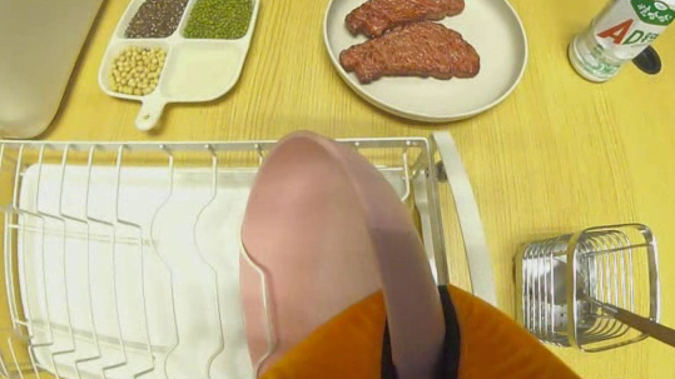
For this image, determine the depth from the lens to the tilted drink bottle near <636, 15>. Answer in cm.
About 25.0 cm.
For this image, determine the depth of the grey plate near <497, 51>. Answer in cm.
About 35.9 cm.
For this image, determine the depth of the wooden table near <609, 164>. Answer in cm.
About 33.5 cm.
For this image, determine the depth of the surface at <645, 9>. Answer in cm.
About 23.8 cm.
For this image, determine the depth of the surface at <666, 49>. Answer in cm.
About 37.5 cm.
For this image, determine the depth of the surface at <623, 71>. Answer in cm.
About 36.4 cm.
